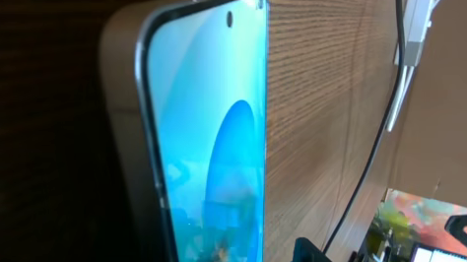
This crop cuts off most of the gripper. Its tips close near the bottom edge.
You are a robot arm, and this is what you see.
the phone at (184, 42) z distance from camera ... 2 inches
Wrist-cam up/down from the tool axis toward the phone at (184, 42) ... up
